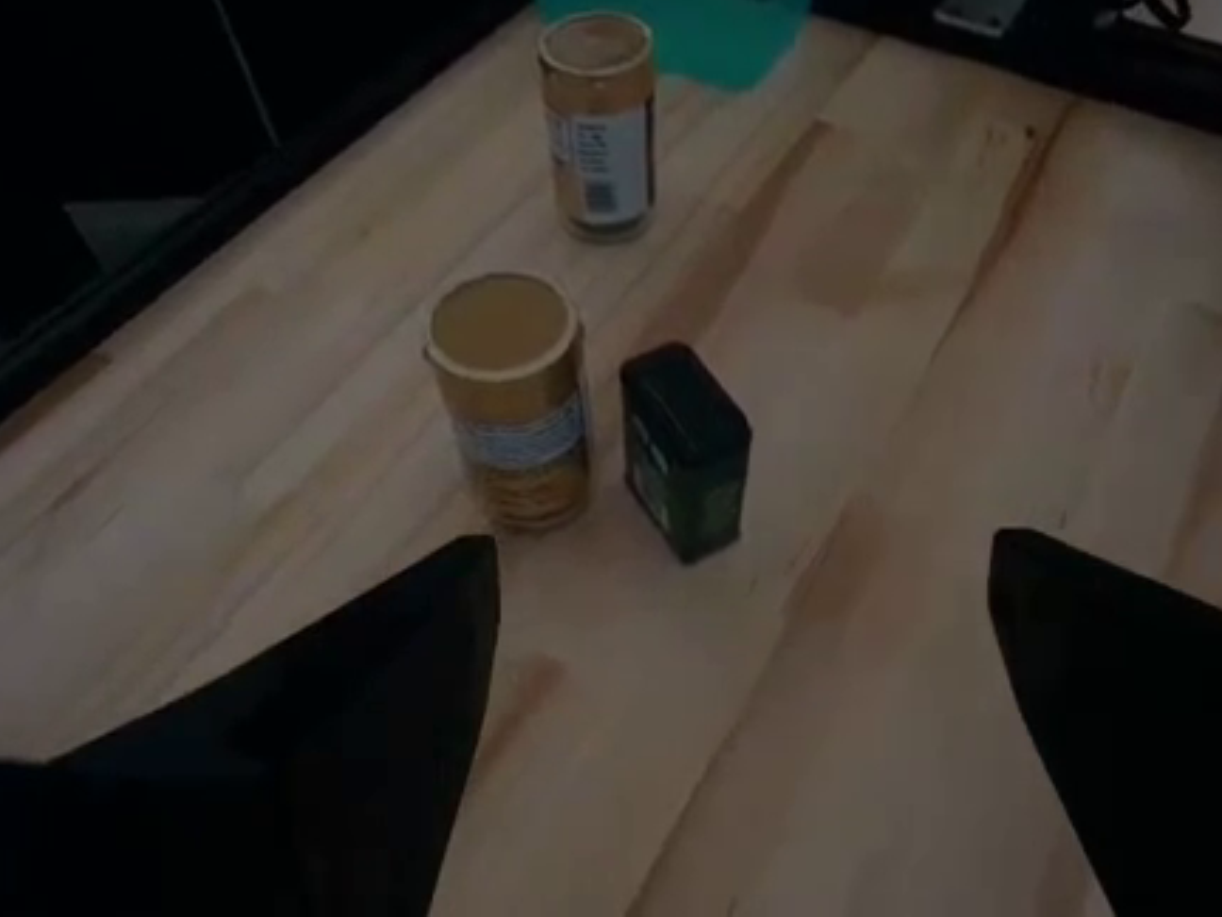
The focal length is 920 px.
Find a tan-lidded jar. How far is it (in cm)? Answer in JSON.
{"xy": [598, 41], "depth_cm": 46.6}
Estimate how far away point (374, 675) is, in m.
0.071
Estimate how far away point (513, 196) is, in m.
0.560
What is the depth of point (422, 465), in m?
0.442
